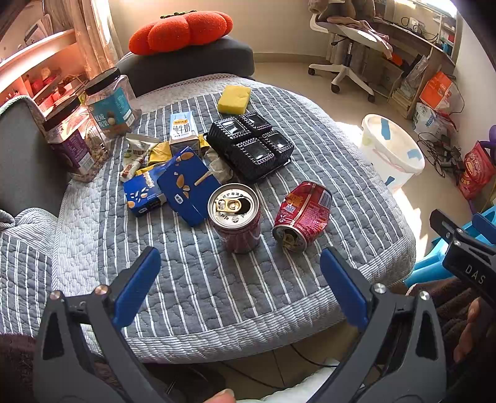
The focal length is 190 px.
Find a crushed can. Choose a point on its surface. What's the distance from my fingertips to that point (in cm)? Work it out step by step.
Where the fingertips would meet: pixel (240, 246), depth: about 13.1 cm
Crushed can: pixel (302, 215), depth: about 22.7 cm
Ahead = object depth - fingertip depth = 22.7 - 13.1 = 9.6 cm
Right of the fingertips: about 7.7 cm
Down from the fingertips: about -1.1 cm
Total distance = sqrt(ahead^2 + right^2 + down^2) = sqrt(9.6^2 + 7.7^2 + (-1.1)^2) = 12.4 cm
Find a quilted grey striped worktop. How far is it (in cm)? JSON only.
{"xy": [279, 298], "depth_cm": 20.0}
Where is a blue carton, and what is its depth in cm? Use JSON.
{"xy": [186, 186], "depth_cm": 25.2}
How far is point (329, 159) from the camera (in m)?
0.320
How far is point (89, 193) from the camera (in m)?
0.288
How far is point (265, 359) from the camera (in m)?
0.351
